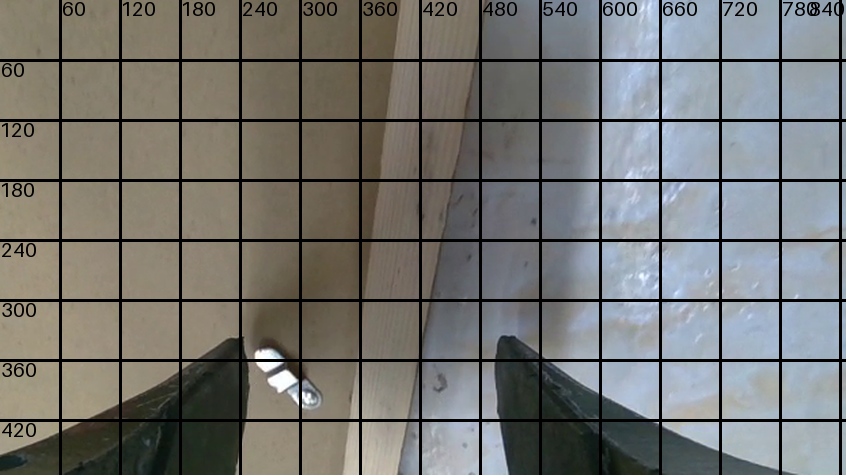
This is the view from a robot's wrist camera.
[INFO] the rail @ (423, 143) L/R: right
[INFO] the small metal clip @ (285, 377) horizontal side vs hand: left
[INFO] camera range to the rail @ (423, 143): 14 cm
